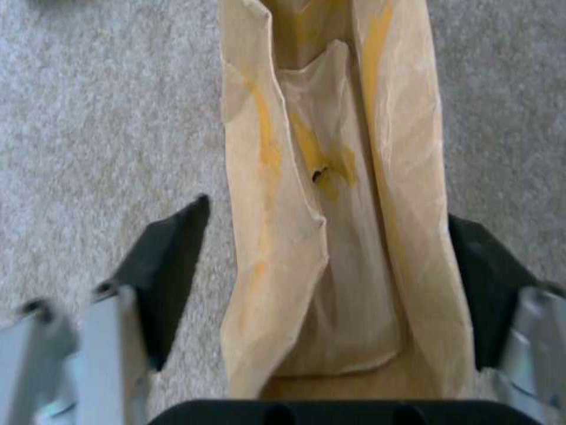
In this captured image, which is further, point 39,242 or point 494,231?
point 39,242

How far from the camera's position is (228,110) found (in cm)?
17.4

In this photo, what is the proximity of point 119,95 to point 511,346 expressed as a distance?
0.232m

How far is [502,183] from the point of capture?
0.151 m

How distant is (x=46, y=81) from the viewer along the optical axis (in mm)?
212

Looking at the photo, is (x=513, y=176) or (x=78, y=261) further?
(x=78, y=261)

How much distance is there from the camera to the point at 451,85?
0.535 ft

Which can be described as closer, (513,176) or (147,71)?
(513,176)

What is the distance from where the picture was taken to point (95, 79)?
0.672 feet

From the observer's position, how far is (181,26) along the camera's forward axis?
0.199m

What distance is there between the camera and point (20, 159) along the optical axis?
0.675ft

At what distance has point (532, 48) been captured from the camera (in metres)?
0.159

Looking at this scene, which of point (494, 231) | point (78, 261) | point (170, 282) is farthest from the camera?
point (78, 261)

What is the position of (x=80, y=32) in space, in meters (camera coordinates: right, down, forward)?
(-0.152, -0.102, 0.213)

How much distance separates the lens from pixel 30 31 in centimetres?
22.1

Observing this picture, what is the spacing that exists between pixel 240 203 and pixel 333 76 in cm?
8.1

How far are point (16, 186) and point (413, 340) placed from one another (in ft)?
0.879

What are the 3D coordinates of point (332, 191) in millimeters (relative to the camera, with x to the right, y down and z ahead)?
(28, -10, 166)

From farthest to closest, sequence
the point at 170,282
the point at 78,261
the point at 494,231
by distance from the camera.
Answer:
1. the point at 78,261
2. the point at 494,231
3. the point at 170,282

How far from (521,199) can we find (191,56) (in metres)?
0.206

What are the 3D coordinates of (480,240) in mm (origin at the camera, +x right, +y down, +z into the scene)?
(64, 7, 92)

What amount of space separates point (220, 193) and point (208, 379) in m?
0.081

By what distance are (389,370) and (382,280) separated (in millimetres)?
34
